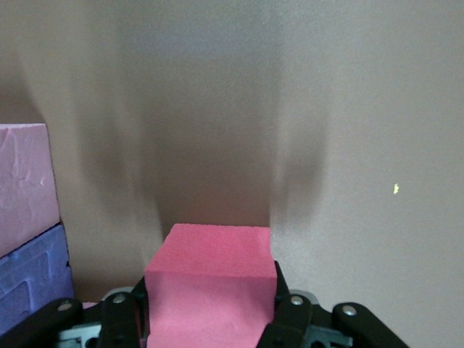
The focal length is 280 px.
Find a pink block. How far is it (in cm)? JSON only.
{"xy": [212, 277], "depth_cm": 12.0}
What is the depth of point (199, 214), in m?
0.17
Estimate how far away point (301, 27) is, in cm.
14.7
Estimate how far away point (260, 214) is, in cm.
17.2
